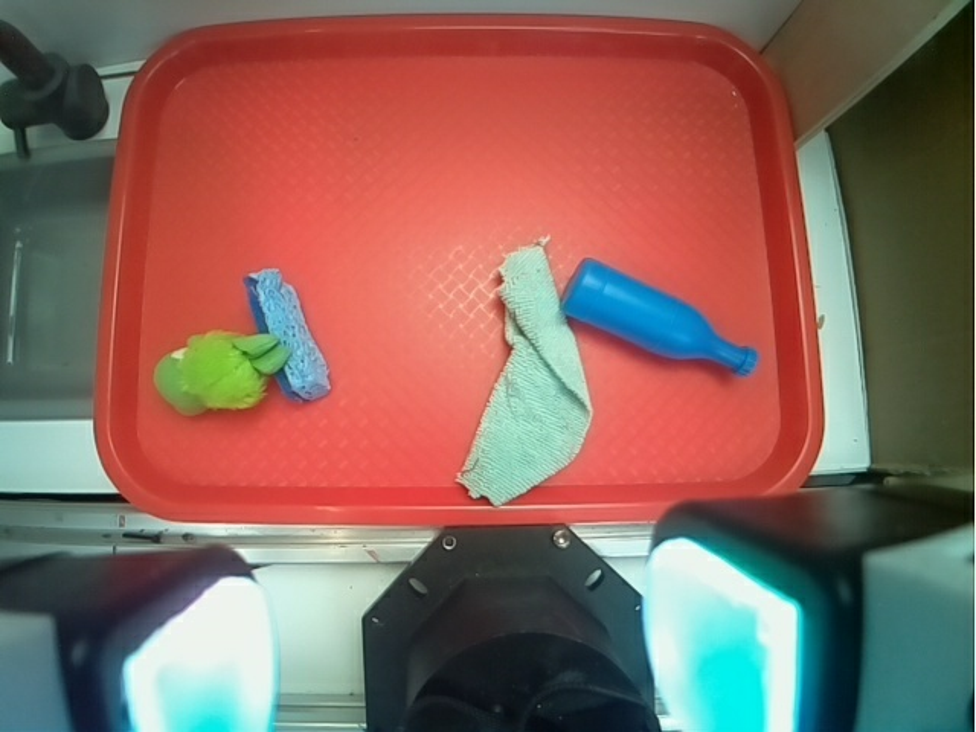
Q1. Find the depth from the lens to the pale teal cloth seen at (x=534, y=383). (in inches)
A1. 11 in

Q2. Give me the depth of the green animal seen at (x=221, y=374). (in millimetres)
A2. 246 mm

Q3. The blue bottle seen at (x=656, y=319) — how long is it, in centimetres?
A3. 12 cm

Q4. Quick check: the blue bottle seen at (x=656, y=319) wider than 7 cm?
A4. no

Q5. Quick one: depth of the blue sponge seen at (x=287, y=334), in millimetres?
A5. 259 mm

